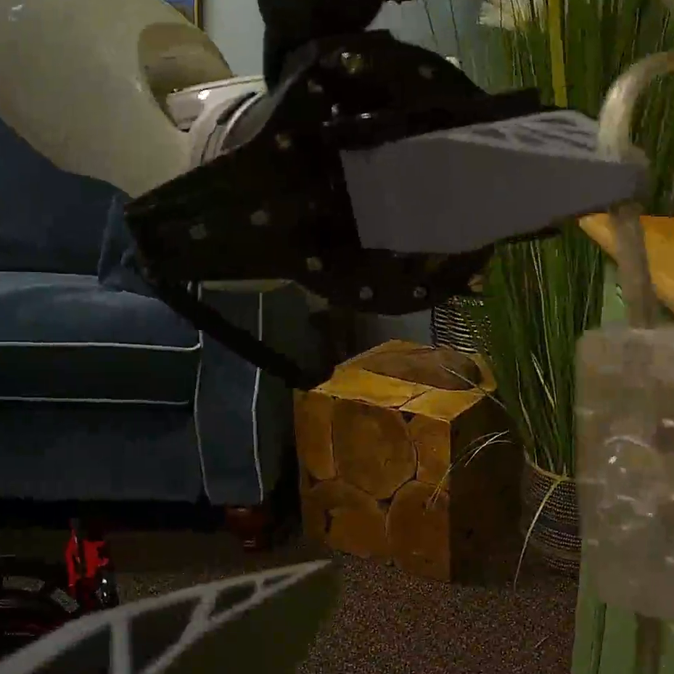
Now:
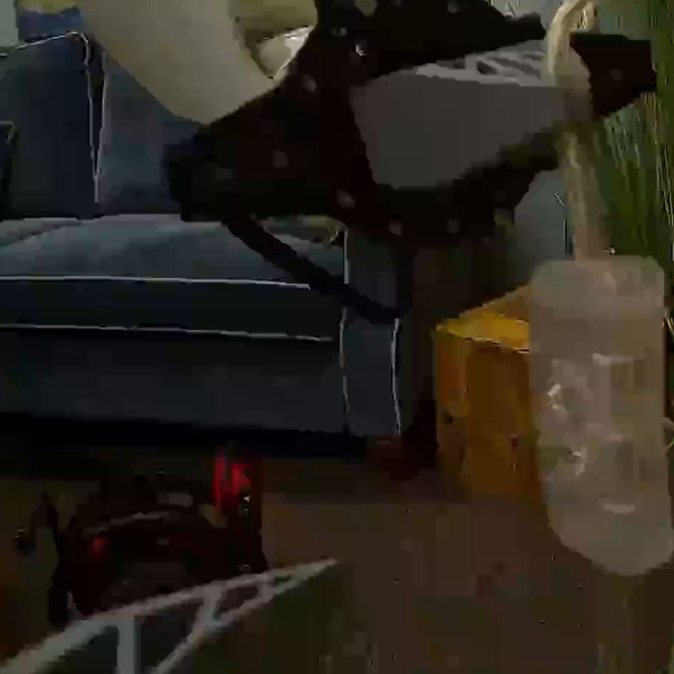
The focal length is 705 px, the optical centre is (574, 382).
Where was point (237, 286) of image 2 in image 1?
[81, 348]
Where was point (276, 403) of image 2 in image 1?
[125, 474]
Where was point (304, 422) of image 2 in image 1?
[156, 493]
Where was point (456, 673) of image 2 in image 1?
out of view
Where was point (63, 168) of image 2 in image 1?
out of view
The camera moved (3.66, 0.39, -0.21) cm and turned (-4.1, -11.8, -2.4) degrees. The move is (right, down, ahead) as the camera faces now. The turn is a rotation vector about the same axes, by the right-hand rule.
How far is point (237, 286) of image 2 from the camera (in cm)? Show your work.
In image 1: (81, 348)
Lens distortion: too large to triangulate
Estimated depth ≈ 133.6 cm
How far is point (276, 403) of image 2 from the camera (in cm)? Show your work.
In image 1: (125, 474)
Lens distortion: too large to triangulate
Estimated depth ≈ 145.0 cm
